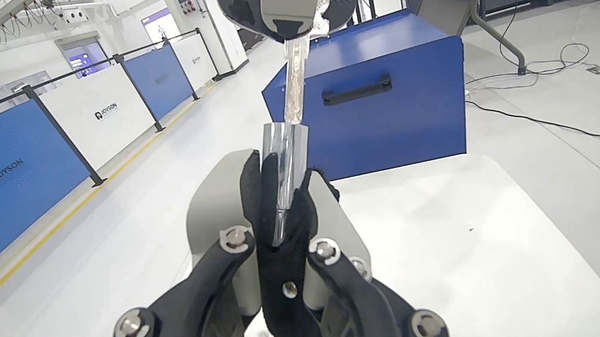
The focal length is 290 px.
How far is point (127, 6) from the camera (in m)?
5.42
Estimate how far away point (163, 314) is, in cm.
7.4
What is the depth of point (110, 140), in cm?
349.8
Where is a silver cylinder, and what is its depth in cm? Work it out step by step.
Pixel: (289, 140)
Edge pixels: (279, 244), (286, 122)
Size in the image = sqrt((286 - 279)^2 + (244 - 122)^2) = 122 px
True size: about 4.9 cm
Distance from the camera = focal length * true size / size in the image = 290 * 4.9 / 122 = 11.6 cm
